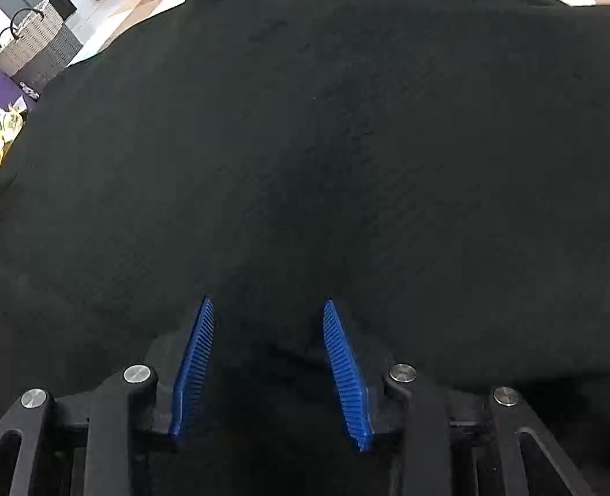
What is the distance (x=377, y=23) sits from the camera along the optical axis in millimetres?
193

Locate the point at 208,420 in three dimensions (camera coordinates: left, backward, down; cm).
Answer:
(3.8, -13.1, 7.2)

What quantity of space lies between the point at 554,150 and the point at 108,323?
0.24 m

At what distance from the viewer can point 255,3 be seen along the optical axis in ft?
0.81

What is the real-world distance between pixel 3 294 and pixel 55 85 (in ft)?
0.91

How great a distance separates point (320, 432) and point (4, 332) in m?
0.23

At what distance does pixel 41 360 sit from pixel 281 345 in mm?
155

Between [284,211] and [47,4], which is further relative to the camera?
[47,4]

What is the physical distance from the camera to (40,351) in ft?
0.55

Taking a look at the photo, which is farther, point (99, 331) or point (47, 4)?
point (47, 4)

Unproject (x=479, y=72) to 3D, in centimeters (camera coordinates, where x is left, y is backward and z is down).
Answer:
(-9.8, -15.8, -9.1)

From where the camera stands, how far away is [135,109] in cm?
23.3

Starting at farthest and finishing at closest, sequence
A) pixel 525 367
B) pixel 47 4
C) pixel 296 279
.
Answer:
1. pixel 47 4
2. pixel 296 279
3. pixel 525 367

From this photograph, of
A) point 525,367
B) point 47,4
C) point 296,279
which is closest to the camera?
point 525,367

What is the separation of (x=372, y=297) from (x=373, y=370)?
51 mm

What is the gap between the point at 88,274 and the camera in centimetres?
18.3

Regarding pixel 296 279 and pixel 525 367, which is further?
pixel 296 279

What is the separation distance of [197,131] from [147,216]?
0.200 feet

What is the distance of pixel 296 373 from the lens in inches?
5.16

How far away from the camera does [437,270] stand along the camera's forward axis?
13.2cm

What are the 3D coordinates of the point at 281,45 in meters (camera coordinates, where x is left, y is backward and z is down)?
(0.013, -0.211, -0.136)

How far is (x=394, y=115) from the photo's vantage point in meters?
0.17

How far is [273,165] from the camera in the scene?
174mm
